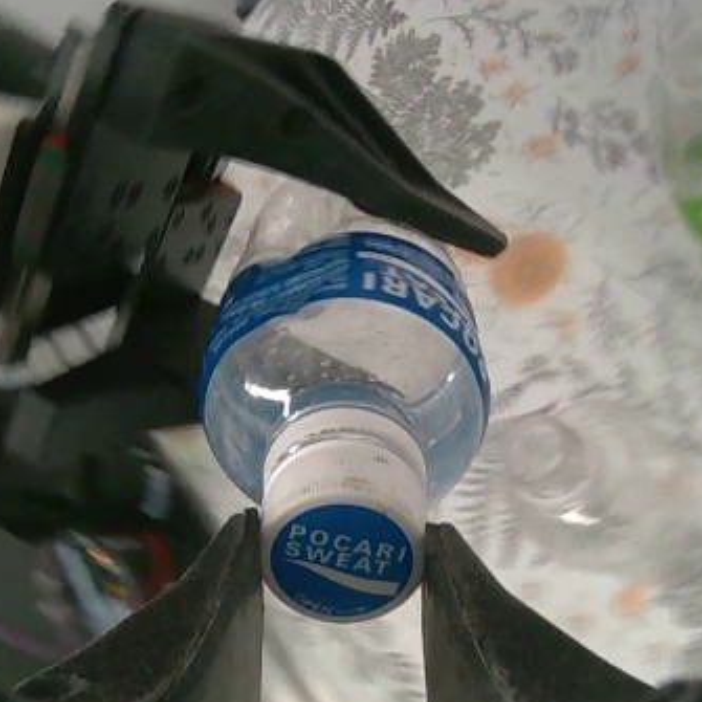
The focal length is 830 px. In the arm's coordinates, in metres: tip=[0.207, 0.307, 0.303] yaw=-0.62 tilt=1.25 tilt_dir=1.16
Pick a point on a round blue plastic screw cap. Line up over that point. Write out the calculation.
Round blue plastic screw cap: at (340, 564)
Going straight down, the gripper lands at: (348, 534)
Offset right in the picture ≈ 0.007 m
Offset up in the picture ≈ -0.008 m
Picture right, in the arm's axes = (cos(yaw), sin(yaw)) = (cos(-0.62), sin(-0.62)) = (0.814, -0.581)
Picture up, in the arm's axes = (-sin(yaw), cos(yaw)) = (0.581, 0.814)
Move = offset right × picture right + offset up × picture up = 0.007 × (0.814, -0.581) + (-0.008) × (0.581, 0.814) = (0.001, -0.011) m
New position = tip + move = (0.207, 0.307) + (0.001, -0.011) = (0.208, 0.296) m
Length of the move = √(0.001² + (-0.011)²) = 0.011 m
Already lined up (within 0.02 m)? 0.011 < 0.02, so yes
